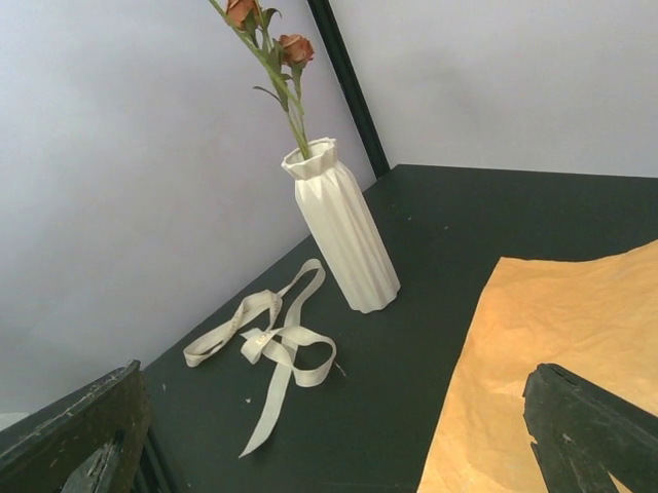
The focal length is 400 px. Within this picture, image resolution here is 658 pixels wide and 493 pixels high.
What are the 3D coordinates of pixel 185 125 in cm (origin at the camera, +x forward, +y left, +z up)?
(71.3, 24.8, 21.7)

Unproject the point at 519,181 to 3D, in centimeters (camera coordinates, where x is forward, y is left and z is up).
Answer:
(68.3, -33.3, 11.4)

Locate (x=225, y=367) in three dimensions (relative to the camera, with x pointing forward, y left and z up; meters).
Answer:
(0.607, 0.150, -0.181)

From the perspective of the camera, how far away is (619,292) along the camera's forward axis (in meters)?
0.411

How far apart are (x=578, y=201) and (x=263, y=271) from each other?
0.587 meters

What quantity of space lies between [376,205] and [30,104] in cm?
60.2

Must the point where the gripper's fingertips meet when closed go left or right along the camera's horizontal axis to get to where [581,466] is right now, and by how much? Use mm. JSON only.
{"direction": "right", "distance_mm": 48}

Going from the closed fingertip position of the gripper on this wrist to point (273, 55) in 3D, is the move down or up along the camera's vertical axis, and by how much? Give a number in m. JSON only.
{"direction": "up", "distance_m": 0.268}

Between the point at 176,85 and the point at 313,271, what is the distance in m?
0.401

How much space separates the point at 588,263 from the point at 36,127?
778mm

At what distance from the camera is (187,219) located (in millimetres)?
748

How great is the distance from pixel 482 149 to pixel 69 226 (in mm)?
728

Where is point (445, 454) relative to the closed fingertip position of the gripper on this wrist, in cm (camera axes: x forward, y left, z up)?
(27.4, -10.9, -15.8)

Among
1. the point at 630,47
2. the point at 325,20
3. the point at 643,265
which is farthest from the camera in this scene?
the point at 325,20

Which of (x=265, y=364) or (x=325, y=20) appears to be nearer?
(x=265, y=364)

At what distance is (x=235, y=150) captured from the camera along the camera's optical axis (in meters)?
0.778

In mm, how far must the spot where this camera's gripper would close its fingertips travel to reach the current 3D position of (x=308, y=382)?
429

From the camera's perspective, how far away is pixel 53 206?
0.623 meters

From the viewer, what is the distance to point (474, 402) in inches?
15.63

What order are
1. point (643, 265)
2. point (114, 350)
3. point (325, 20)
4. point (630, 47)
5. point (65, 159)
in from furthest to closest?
1. point (325, 20)
2. point (114, 350)
3. point (65, 159)
4. point (630, 47)
5. point (643, 265)

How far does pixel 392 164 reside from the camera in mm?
970

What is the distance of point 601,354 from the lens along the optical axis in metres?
0.364

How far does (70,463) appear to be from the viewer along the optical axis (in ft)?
0.224

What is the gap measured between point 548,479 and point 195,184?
0.739 meters

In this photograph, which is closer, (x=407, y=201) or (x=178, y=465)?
(x=178, y=465)

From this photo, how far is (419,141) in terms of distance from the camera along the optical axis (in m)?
0.855
